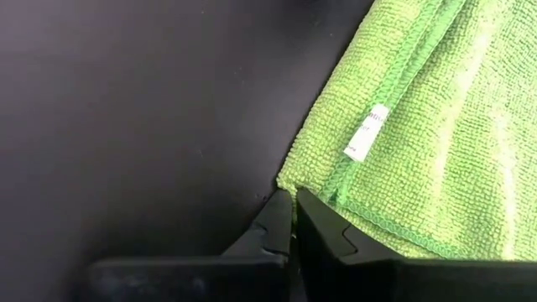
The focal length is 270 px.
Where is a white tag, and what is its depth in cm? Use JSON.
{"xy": [361, 143], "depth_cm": 9.5}
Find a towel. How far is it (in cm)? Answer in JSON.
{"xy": [437, 195], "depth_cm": 10.1}
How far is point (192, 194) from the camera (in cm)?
9.1
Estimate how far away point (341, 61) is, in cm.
10.6
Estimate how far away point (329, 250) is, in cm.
6.4
